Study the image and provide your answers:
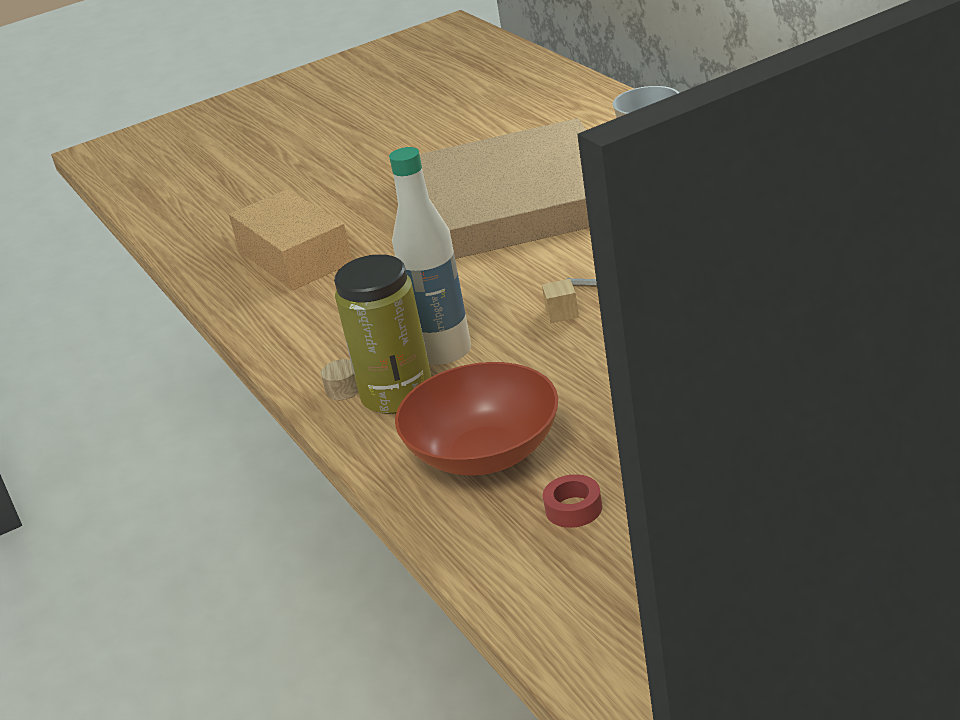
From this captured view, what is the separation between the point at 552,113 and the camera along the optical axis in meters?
1.999

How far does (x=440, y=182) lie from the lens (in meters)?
1.779

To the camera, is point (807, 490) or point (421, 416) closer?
point (807, 490)

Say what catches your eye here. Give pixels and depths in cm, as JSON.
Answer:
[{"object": "bottle", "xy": [428, 261], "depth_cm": 143.9}, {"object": "cylinder", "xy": [339, 380], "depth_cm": 146.5}]

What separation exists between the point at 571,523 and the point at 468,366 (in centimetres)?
22.6

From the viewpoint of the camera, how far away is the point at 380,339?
1.388 metres

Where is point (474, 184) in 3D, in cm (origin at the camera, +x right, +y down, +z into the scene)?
(-0.7, -21.6, 176.0)

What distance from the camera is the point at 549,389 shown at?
1359 millimetres

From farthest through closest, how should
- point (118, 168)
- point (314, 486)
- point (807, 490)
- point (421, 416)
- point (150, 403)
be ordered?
point (150, 403)
point (314, 486)
point (118, 168)
point (421, 416)
point (807, 490)

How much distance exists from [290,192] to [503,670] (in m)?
0.833

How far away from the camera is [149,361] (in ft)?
10.346

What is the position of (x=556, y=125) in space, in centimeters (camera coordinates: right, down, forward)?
(10.0, -30.6, 186.7)

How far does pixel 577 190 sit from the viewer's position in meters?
1.703

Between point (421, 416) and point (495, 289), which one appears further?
point (495, 289)

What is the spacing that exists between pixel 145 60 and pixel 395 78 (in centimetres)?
285.3

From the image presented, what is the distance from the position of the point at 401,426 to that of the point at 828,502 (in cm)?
58.7

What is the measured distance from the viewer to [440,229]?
143.8cm

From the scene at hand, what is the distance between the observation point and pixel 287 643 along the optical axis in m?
2.333
